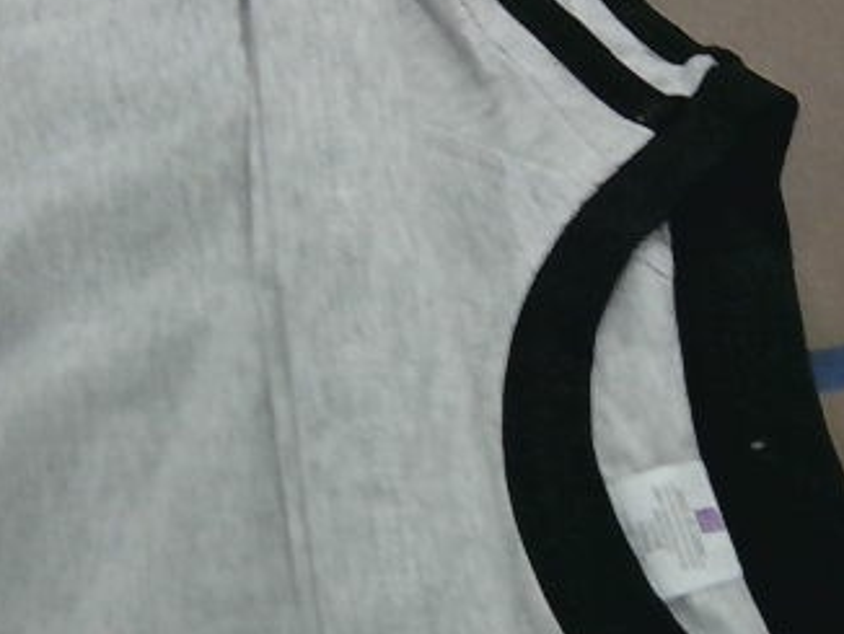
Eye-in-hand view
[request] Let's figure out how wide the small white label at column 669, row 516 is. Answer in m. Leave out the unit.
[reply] 0.019
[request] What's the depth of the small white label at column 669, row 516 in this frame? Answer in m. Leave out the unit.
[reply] 0.249
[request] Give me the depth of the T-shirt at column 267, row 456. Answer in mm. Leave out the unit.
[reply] 257
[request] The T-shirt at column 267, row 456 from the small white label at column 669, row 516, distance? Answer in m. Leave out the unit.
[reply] 0.086
